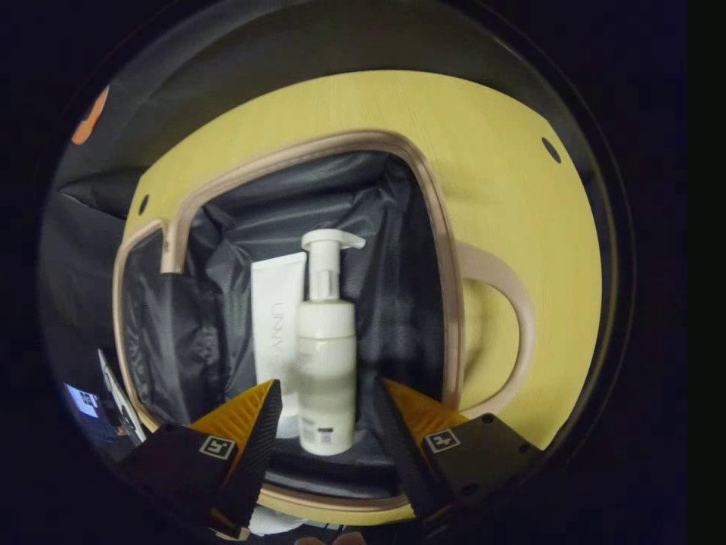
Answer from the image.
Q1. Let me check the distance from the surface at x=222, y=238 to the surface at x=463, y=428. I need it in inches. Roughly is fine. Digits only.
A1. 10

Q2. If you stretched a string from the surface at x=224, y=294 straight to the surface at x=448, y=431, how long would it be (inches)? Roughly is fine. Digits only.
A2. 9

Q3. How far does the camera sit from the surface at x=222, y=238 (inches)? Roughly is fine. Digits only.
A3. 9

